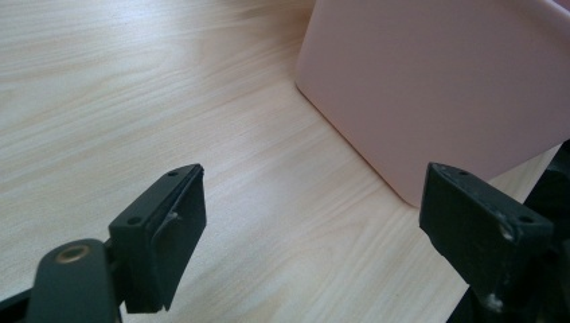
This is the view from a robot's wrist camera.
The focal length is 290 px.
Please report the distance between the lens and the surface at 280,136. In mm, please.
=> Approximately 213 millimeters.
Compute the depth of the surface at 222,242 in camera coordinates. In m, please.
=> I'd say 0.165 meters.
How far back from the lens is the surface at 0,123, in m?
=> 0.164 meters from the camera.
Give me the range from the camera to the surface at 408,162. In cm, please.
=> Approximately 19.3 centimeters.
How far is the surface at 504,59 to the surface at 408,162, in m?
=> Looks like 0.080 meters.
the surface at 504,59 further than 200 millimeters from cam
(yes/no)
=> No.
